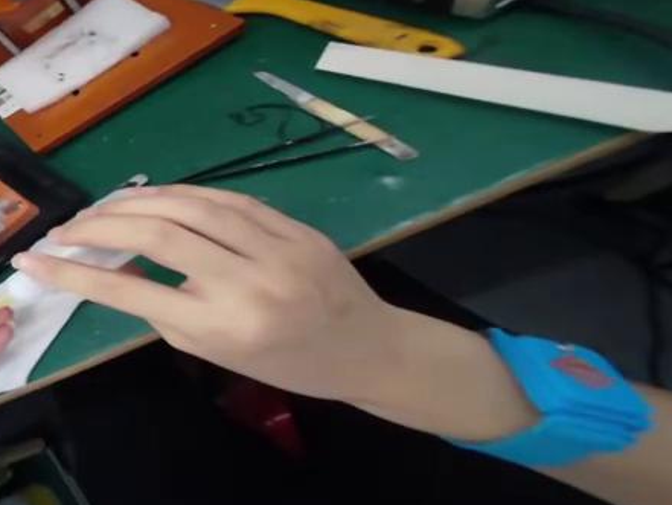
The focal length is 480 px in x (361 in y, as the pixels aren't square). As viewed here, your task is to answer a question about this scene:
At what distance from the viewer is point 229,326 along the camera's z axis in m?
0.212

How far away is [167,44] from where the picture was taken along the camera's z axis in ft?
1.068

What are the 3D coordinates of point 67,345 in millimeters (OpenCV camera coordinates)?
(-120, 85, 296)

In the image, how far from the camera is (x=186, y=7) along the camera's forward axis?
0.335 metres

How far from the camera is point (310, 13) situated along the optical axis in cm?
33.4

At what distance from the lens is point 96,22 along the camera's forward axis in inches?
12.64

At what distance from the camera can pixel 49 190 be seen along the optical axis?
1.000ft

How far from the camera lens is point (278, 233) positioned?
9.01 inches

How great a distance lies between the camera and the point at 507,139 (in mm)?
330

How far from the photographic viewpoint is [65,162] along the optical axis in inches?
12.80

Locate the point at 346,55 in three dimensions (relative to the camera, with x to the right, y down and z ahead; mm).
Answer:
(22, -137, 326)
